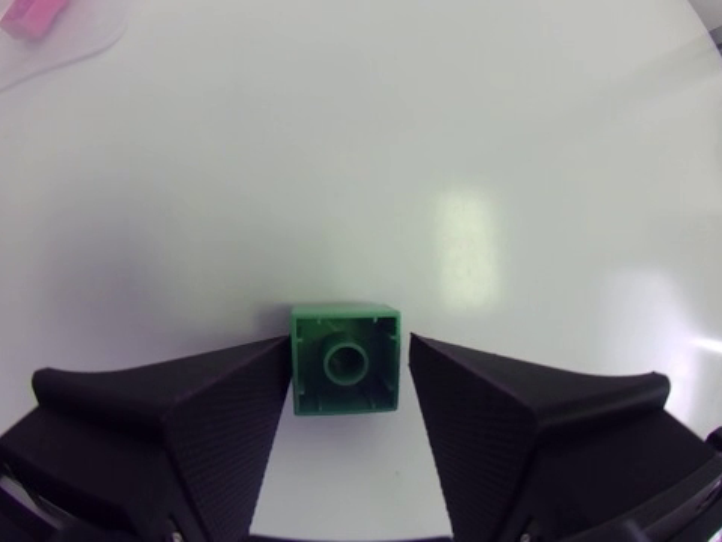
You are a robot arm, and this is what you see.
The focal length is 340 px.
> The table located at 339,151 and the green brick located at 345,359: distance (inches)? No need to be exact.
3 inches
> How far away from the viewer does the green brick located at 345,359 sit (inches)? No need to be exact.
4 inches
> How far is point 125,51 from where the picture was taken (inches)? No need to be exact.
4 inches
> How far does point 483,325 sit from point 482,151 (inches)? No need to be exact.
3 inches
